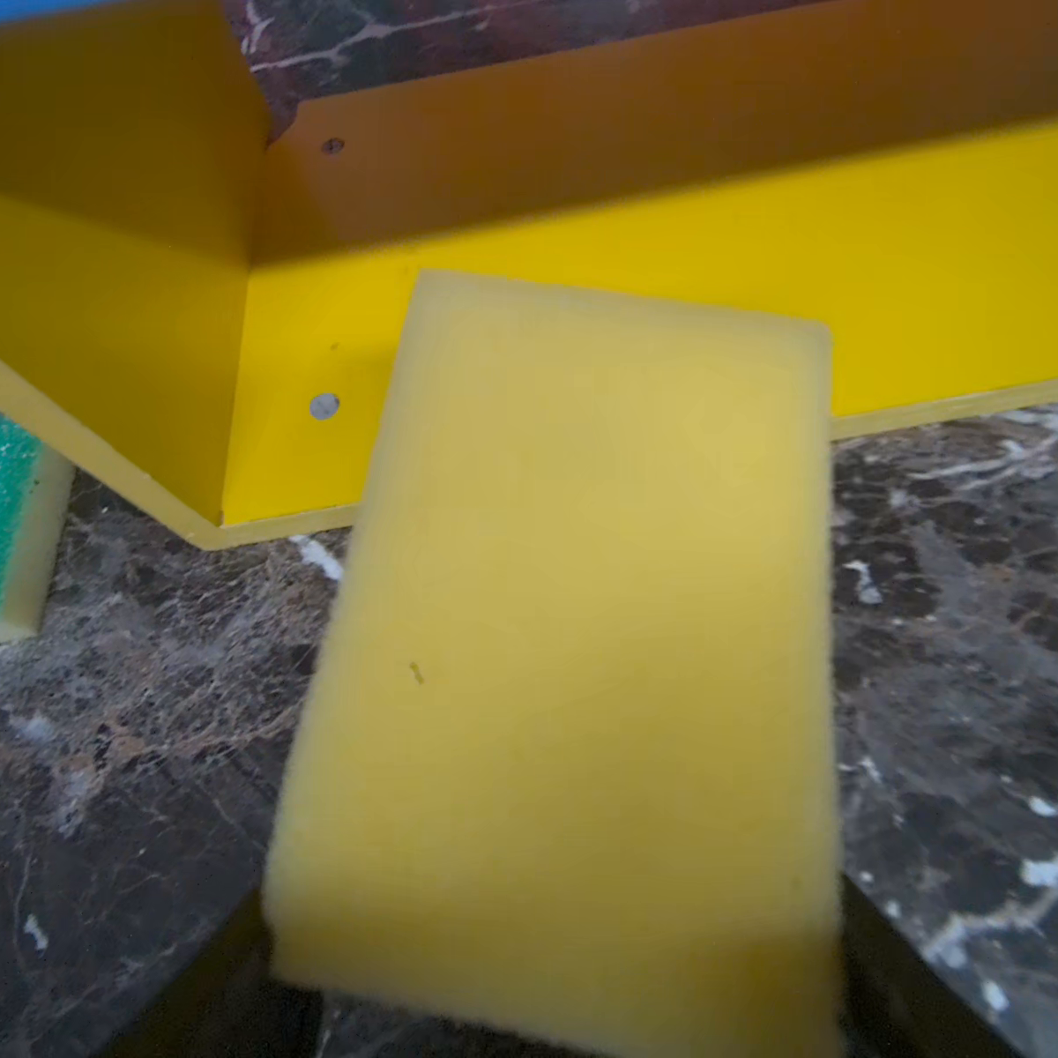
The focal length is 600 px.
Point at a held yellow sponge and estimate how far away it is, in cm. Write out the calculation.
Pixel: (569, 641)
Opposite edges: (326, 636), (832, 705)
Span in pixels = √((832 - 326)² + (705 - 636)²) = 511 px
True span ≈ 6.7 cm
Distance from the camera = focal length × true span / span in pixels = 600 × 6.7 / 511 = 7.9 cm
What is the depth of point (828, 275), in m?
0.20
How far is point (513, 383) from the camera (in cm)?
9.6
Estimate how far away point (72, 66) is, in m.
0.15
